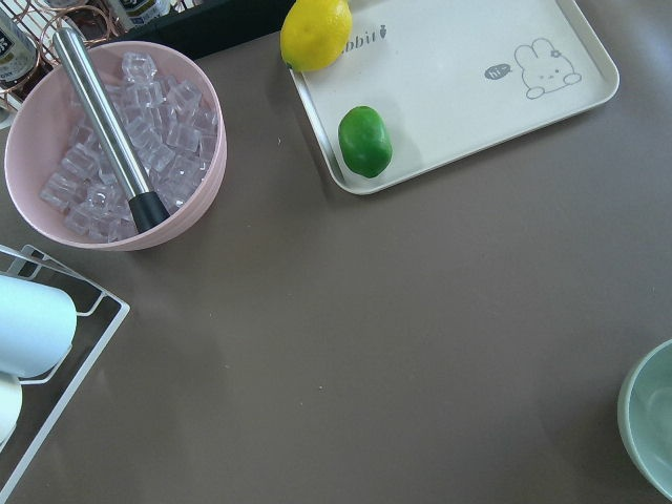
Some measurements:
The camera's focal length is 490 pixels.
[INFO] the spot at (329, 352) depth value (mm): 455
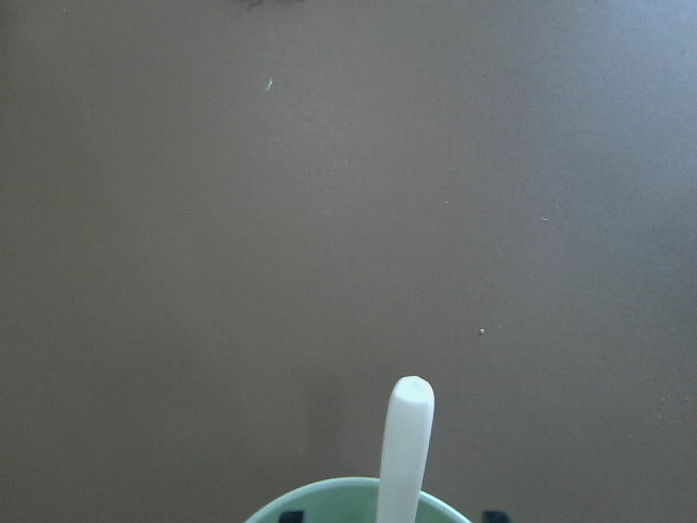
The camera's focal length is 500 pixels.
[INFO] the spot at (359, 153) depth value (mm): 314
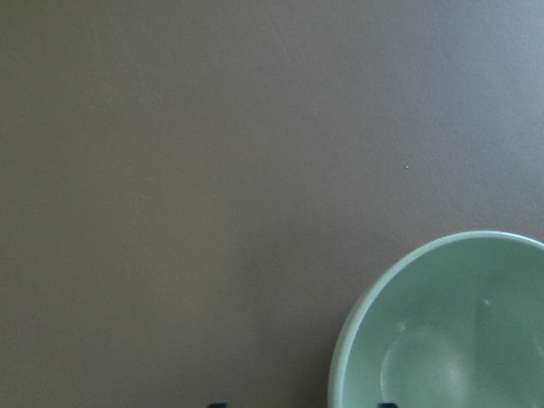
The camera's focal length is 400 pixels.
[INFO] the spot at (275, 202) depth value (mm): 209
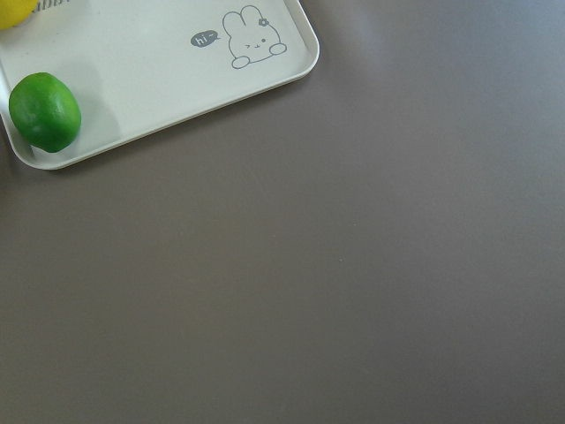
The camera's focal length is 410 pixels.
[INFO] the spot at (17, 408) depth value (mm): 343
